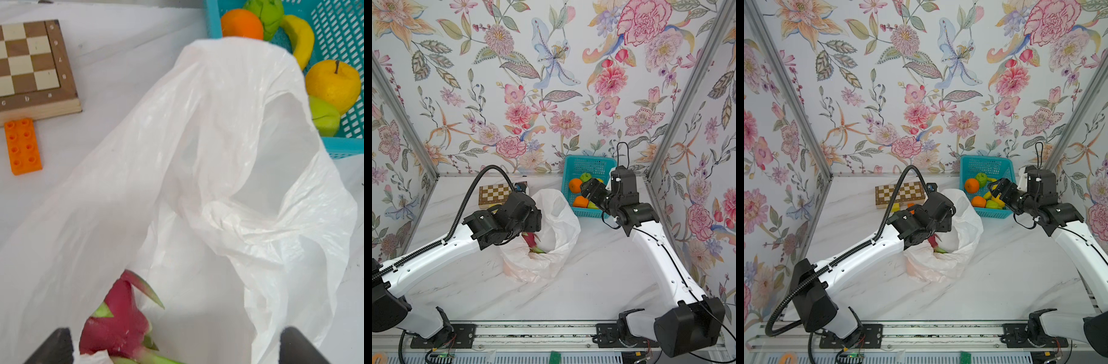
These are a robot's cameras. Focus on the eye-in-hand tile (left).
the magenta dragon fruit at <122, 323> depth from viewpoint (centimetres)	25
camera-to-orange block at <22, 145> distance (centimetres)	34
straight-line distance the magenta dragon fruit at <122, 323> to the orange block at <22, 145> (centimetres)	23
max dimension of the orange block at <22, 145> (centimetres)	6
